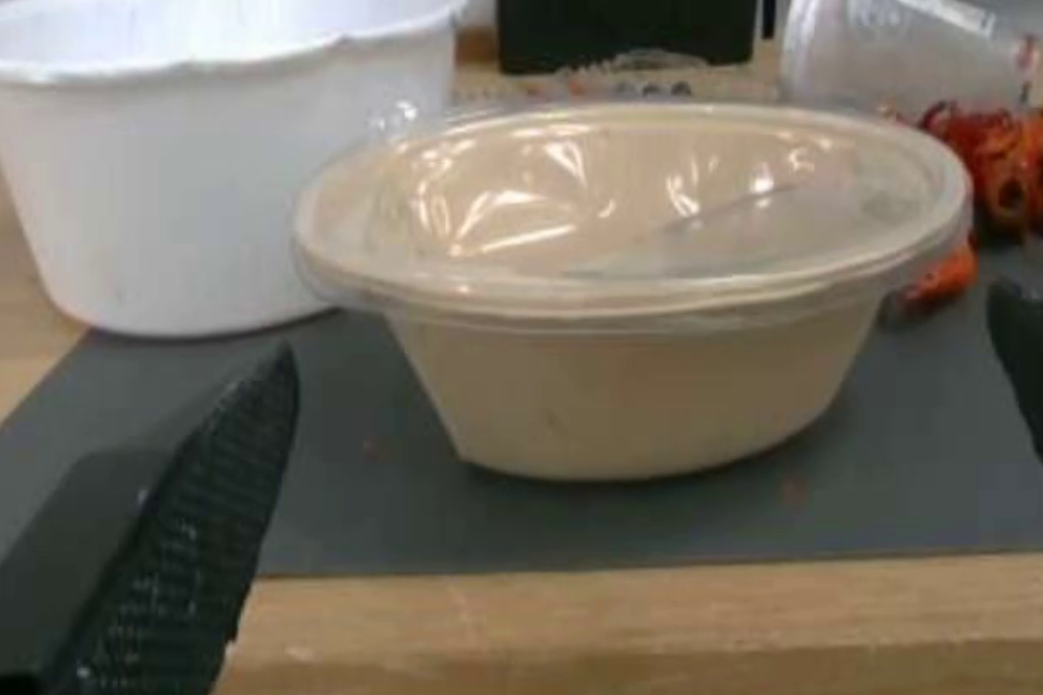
true width of the beige bowl at (622, 289) (mm)	145
the beige bowl at (622, 289) distance from viewpoint (mm)	193
